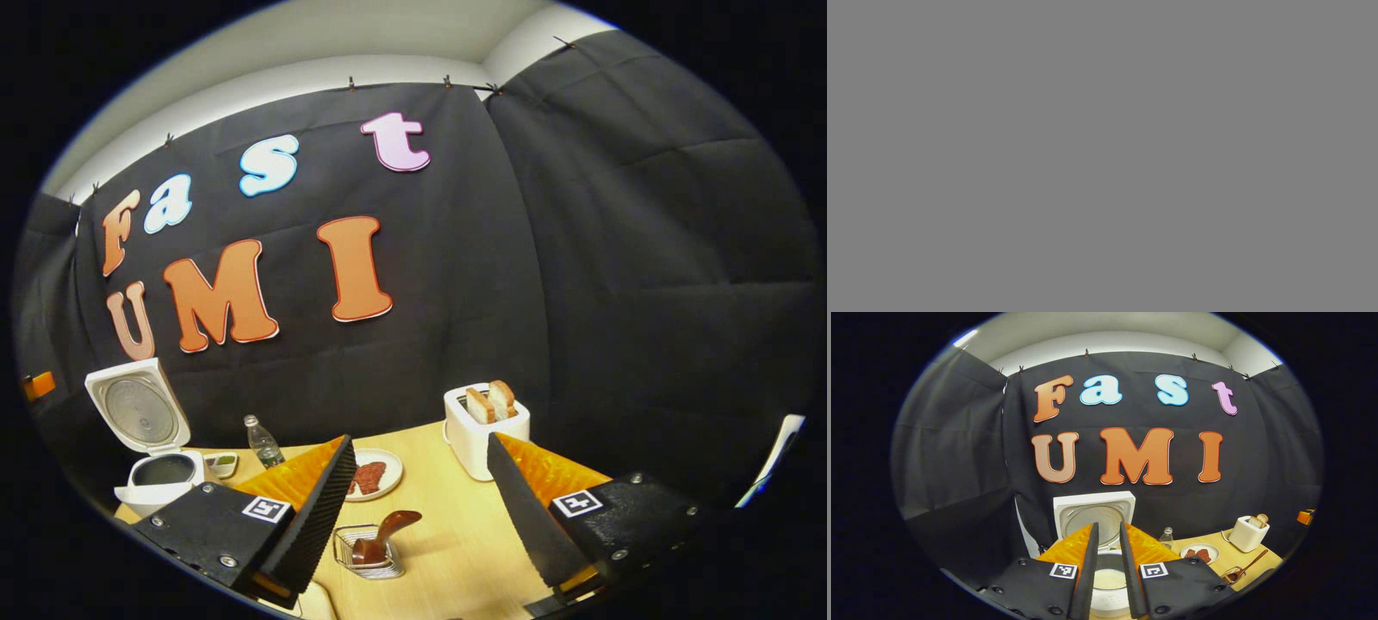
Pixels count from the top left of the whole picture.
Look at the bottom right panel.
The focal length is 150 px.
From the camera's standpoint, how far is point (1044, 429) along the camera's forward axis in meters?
0.796

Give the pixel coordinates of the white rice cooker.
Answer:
[1109, 594]

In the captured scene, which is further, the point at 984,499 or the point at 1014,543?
the point at 1014,543

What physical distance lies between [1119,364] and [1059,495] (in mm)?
1001

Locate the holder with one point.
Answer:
[1235,574]

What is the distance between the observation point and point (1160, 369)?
2.126 feet

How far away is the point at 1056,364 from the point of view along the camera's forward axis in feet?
2.456

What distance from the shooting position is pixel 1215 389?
0.591 metres

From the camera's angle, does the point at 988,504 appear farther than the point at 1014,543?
No

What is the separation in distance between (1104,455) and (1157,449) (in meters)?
0.274

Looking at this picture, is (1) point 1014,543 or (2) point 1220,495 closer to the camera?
(2) point 1220,495

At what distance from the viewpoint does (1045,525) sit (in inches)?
37.29

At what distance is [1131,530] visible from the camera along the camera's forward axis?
0.126m

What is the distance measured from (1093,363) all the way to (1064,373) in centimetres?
20.2

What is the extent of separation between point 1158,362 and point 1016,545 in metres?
1.739

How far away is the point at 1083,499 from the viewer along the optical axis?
0.374 metres

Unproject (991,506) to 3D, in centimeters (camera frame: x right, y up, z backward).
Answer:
(-66.8, -27.3, -62.8)

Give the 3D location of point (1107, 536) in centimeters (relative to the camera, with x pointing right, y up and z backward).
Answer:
(1.2, -26.7, -43.5)

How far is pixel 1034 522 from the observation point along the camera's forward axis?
3.014 feet
